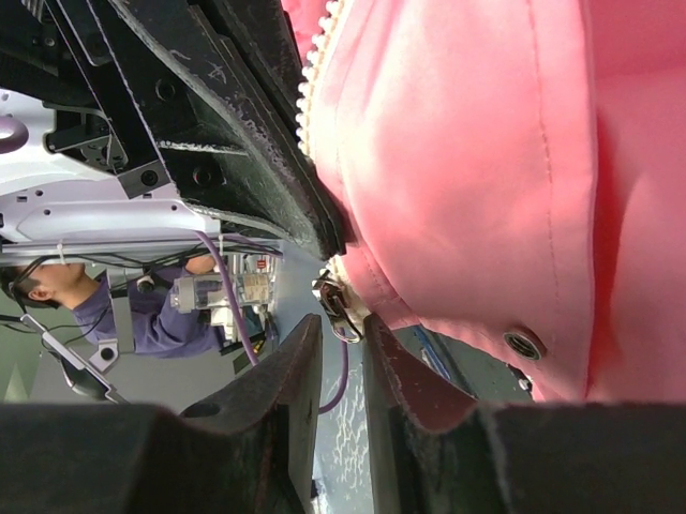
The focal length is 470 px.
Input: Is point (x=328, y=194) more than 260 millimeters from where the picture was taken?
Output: no
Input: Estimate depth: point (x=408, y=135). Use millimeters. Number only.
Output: 94
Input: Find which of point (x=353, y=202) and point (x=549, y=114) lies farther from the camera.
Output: point (x=353, y=202)
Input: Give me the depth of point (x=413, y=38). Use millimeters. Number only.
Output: 90
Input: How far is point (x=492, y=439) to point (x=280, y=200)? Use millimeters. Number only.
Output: 94
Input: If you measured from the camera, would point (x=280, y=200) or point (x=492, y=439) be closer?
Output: point (x=492, y=439)
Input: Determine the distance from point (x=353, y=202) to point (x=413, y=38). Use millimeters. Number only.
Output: 37
